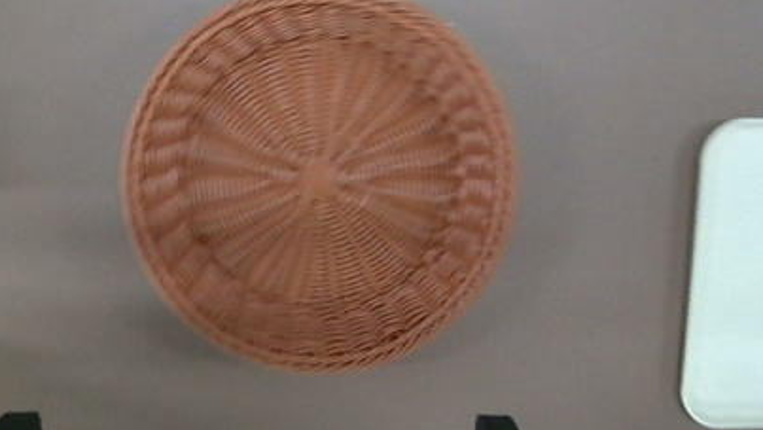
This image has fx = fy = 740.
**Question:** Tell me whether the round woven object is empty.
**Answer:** Yes, it is empty.

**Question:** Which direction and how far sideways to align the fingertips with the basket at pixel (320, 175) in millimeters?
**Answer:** For the basket at pixel (320, 175): 16mm right.

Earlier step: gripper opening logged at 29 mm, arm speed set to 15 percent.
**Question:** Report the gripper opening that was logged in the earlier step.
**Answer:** The gripper opening was logged at 29 mm.

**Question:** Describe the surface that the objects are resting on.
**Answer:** A plain greyish surface.

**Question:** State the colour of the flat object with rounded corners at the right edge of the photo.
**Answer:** It is a pale, greenish white.

